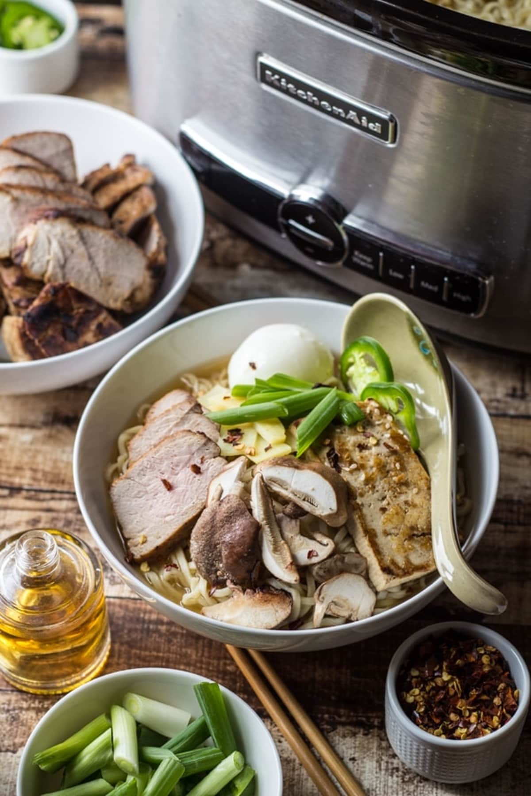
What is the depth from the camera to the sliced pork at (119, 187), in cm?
93.5
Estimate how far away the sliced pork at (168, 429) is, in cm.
81.6
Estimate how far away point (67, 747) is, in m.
0.731
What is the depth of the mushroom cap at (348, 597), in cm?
75.8
